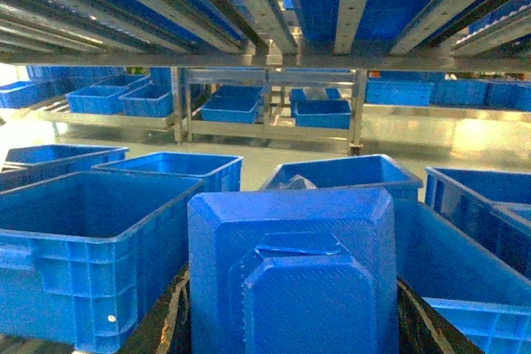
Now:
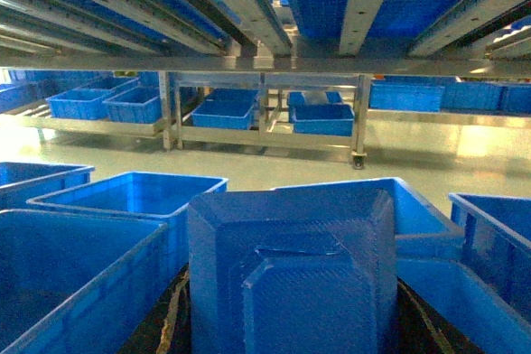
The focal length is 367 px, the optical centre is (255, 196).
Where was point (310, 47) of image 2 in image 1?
[311, 47]
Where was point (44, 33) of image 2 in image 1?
[106, 36]
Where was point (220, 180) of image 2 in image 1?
[236, 157]
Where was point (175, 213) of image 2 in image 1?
[208, 174]
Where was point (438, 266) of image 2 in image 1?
[403, 203]
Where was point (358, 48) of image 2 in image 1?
[350, 46]
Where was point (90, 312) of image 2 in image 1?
[166, 222]
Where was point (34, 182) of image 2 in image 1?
[87, 157]
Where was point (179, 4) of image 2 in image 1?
[215, 15]
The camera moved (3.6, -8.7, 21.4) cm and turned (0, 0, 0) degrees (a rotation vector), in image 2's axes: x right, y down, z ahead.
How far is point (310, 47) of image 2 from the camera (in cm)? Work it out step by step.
In image 1: (311, 47)
Lens distortion: small
With the camera's turn undone = (311, 47) rotated by (0, 0, 0) degrees = (311, 47)
Parallax in x = 311 - 310 = 1 px, too small to triangulate
Estimated depth ~ 84.2 cm
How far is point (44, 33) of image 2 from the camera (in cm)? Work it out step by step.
In image 1: (106, 36)
Lens distortion: small
With the camera's turn undone = (106, 36) rotated by (0, 0, 0) degrees = (106, 36)
Parallax in x = 106 - 44 = 62 px
Pixels from centre = 106 - 255 = -149 px
Depth = (focal length * move right - pixels from centre * move ahead) / parallax = (367 * 3.6 - (-149) * 21.4) / 62 = (1321.2 - (-3188.6)) / 62 = 4509.8 / 62 = 72.7 cm
